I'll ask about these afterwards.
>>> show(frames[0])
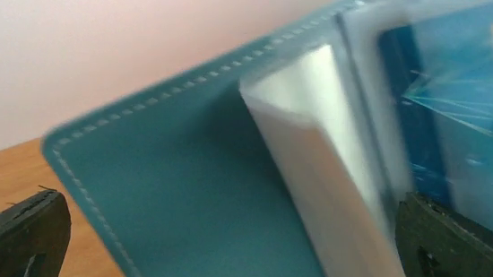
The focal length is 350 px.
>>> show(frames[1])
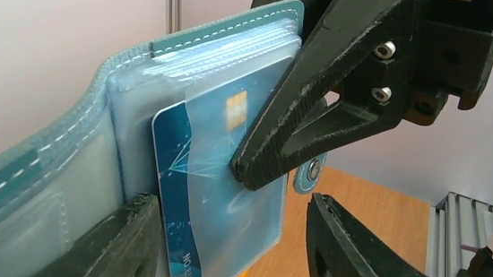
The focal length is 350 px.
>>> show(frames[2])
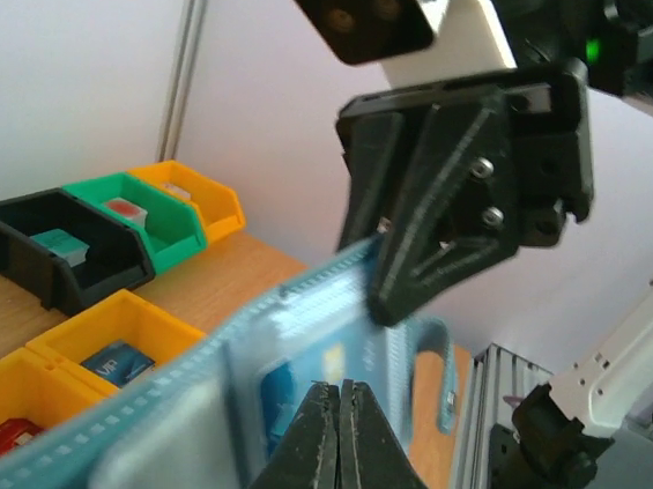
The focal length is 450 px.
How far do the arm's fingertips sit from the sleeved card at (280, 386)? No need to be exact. 22 mm
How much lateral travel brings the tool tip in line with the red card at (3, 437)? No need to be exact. 285 mm to the left
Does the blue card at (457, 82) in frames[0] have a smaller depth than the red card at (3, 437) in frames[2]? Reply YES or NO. YES
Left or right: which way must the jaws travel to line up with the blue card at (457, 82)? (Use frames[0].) Right
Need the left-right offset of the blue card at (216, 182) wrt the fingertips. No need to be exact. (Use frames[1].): 5 mm to the left
